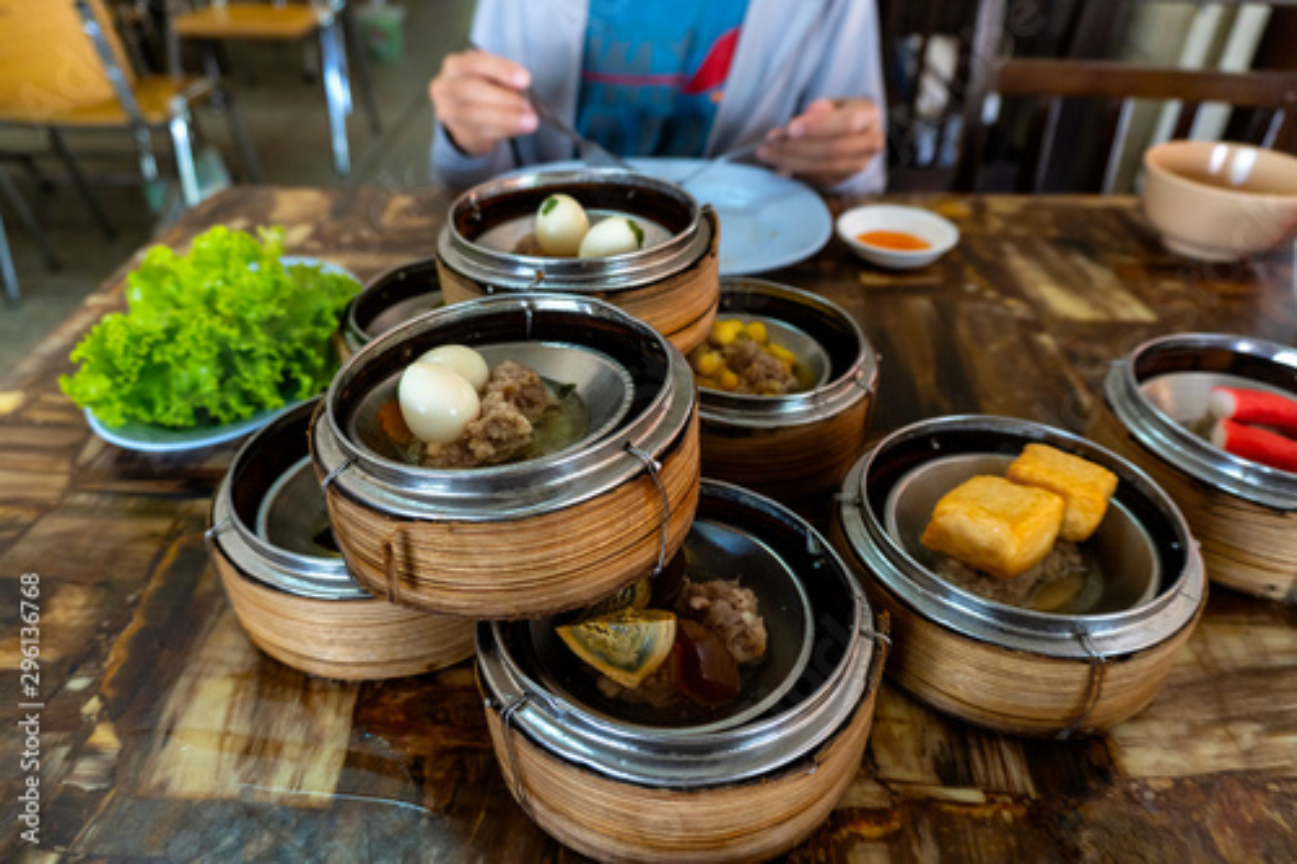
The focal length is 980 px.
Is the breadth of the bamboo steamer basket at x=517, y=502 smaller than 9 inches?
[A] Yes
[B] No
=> A
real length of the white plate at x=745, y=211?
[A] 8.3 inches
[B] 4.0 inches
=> A
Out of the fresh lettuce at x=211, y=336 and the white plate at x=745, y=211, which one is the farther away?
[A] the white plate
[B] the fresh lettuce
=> A
